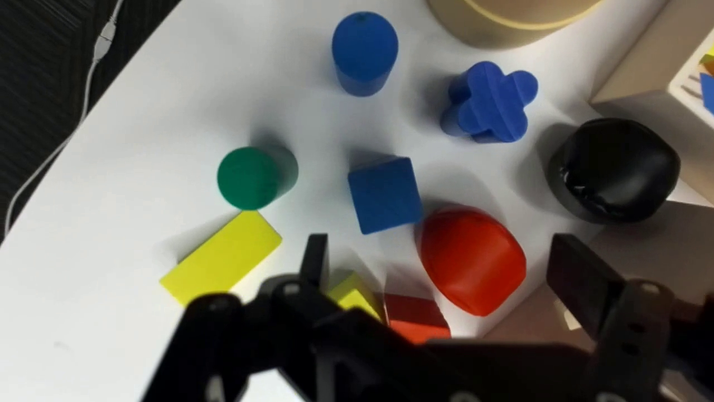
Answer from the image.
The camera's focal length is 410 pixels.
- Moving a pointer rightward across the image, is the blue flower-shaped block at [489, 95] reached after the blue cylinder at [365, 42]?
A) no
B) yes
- B
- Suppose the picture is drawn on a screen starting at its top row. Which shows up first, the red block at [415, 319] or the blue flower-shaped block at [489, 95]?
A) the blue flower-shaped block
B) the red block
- A
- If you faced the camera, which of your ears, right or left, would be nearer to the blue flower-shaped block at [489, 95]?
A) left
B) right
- A
